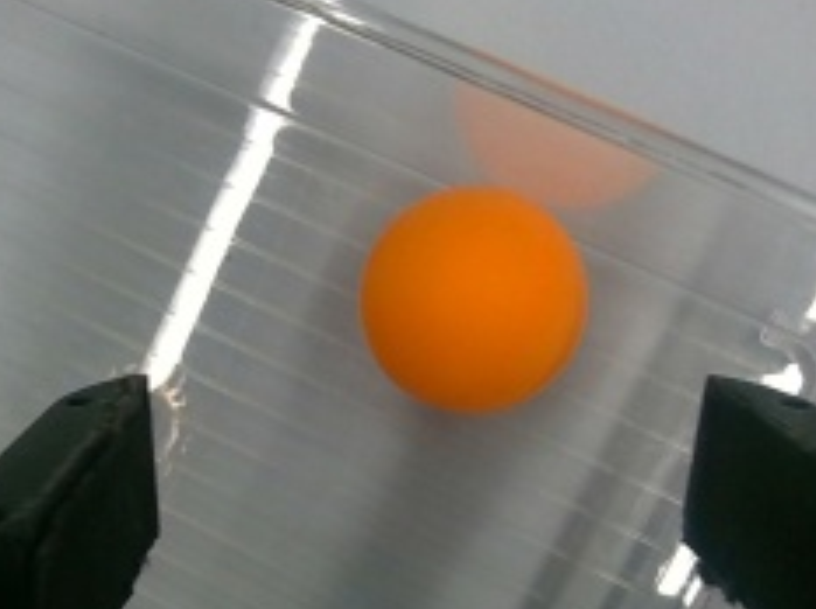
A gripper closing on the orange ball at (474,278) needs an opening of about 3.8 centimeters.
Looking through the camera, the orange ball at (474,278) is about 12.4 centimeters away.
